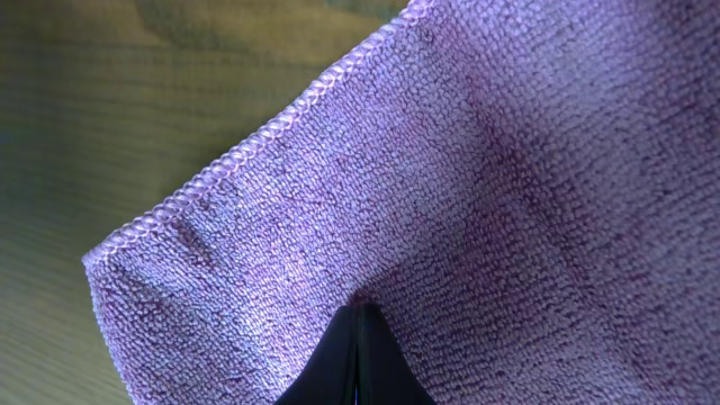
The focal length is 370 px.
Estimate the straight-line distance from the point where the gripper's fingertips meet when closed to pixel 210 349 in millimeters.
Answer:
45

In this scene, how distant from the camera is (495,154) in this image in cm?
7.8

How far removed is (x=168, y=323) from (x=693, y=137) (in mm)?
133

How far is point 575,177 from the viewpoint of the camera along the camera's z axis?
74 mm

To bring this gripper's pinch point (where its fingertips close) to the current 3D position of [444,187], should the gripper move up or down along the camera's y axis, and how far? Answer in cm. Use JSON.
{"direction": "up", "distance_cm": 3.8}

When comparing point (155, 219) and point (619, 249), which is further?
point (155, 219)

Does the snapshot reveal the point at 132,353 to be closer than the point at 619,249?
No

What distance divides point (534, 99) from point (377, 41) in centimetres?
3.5

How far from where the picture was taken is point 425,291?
0.088 metres

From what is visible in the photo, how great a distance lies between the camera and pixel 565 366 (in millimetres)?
81

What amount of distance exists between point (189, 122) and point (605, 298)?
0.113 m

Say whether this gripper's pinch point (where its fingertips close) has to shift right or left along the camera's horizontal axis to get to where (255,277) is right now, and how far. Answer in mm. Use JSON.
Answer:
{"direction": "left", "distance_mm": 28}

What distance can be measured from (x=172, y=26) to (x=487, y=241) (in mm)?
101

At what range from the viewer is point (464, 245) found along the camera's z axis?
8.4 cm

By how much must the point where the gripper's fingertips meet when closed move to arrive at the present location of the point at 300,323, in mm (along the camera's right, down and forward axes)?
(-15, -1, 5)

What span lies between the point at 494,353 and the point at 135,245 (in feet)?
0.330

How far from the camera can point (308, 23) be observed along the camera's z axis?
0.291ft

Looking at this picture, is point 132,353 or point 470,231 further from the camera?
point 132,353

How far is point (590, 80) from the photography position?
0.070 m

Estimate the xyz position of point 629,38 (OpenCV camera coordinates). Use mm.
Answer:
(50, -30, 67)

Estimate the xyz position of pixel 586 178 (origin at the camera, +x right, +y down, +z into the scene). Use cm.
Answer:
(4.7, -0.5, 7.4)

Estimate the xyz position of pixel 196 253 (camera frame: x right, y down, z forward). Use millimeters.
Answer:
(-45, 15, 102)

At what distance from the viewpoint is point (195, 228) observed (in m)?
0.100

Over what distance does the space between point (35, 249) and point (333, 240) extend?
0.118 meters

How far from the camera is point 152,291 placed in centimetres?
10.6
